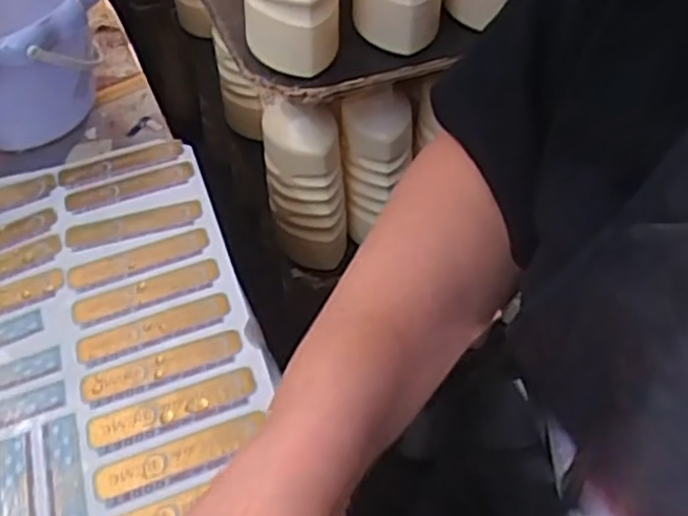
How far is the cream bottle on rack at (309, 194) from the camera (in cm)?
76.4
